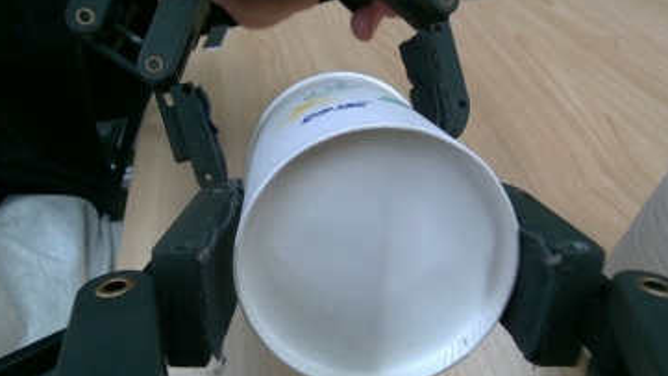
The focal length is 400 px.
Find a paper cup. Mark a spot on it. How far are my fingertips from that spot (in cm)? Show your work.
Where the fingertips would meet: at (356, 210), depth: about 11.2 cm
Paper cup: at (376, 260), depth: about 7.7 cm
Forward = object depth - fingertip depth = 7.7 - 11.2 = -3.5 cm
Right of the fingertips: about 0.1 cm
Down from the fingertips: about 0.8 cm
Straight-line distance = sqrt(forward^2 + right^2 + down^2) = sqrt((-3.5)^2 + 0.1^2 + 0.8^2) = 3.6 cm
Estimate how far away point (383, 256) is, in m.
0.077
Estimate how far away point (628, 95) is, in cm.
28.8
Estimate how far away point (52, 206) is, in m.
0.295
